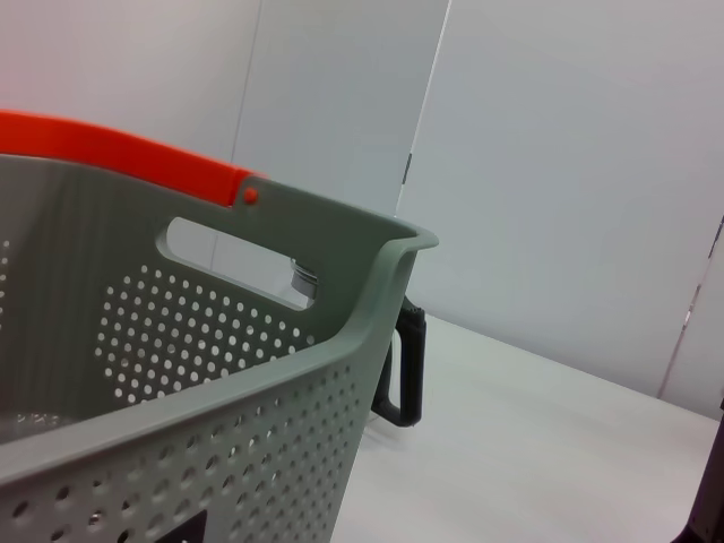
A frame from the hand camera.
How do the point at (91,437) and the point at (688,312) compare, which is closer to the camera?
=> the point at (91,437)
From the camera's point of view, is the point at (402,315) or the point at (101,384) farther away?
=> the point at (402,315)
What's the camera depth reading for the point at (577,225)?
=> 34.1 inches
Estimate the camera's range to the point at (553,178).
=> 34.3 inches
